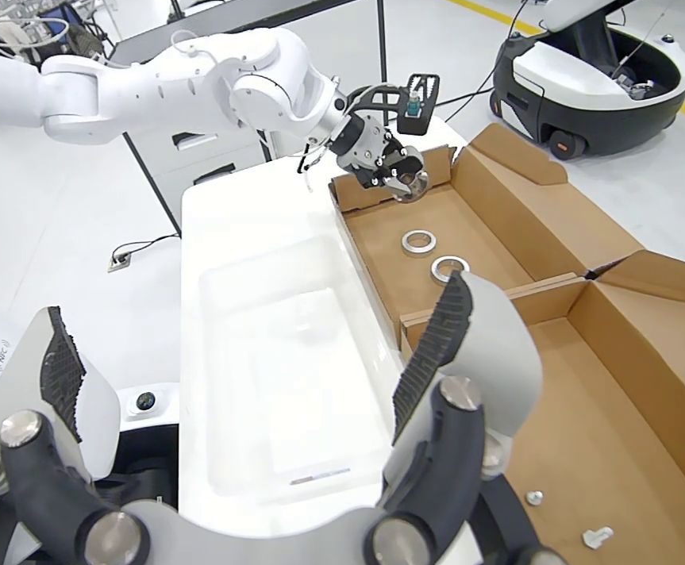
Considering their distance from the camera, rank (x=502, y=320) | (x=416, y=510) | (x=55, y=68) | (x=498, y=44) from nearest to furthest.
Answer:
(x=416, y=510)
(x=502, y=320)
(x=55, y=68)
(x=498, y=44)

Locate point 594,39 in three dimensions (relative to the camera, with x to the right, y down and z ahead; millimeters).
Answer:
(1069, -1032, 1751)

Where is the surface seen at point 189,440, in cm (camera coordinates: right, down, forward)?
(-19.0, 19.6, 44.5)

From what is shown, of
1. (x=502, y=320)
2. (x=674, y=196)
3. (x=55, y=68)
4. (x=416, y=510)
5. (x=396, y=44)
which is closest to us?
(x=416, y=510)

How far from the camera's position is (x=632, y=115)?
163.3cm

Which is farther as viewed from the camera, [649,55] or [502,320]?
[649,55]

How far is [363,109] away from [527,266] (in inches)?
12.17

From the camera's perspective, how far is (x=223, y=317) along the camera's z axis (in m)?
0.575

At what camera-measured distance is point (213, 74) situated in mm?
406

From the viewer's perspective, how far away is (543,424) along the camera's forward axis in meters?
0.432

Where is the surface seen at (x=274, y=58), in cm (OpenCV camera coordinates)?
(-7.8, -25.4, 42.1)

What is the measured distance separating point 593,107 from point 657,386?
1.580 metres

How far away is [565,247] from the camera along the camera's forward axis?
1.684 ft

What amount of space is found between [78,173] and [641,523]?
3173 millimetres

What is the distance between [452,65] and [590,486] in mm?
2727

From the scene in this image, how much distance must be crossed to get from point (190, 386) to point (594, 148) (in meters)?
1.931

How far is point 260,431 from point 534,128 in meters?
1.872

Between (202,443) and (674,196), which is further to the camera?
(674,196)

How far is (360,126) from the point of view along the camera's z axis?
509mm

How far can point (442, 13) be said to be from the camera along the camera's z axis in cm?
319.6

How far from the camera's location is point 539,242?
55.2 centimetres

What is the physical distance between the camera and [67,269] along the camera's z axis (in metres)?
1.762

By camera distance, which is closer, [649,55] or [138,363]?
[138,363]
